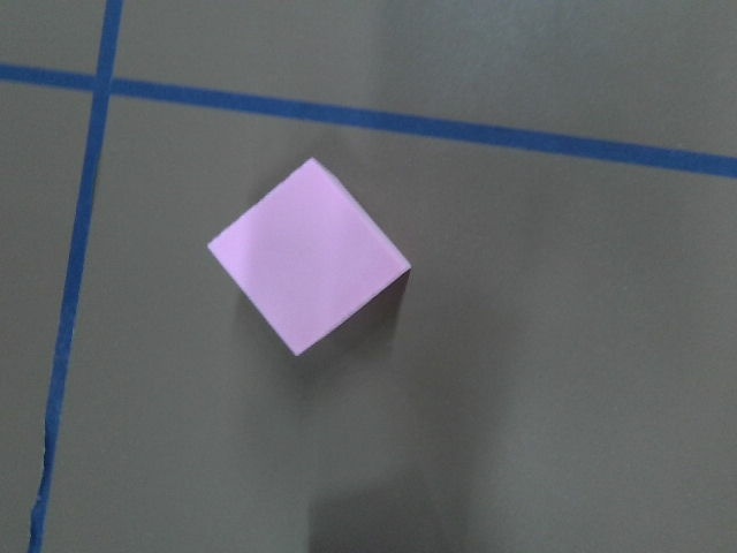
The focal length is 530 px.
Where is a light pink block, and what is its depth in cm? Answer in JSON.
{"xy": [305, 252], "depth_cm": 23.4}
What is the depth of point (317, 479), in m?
0.303
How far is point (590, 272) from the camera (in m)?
0.281
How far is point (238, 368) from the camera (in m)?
0.307
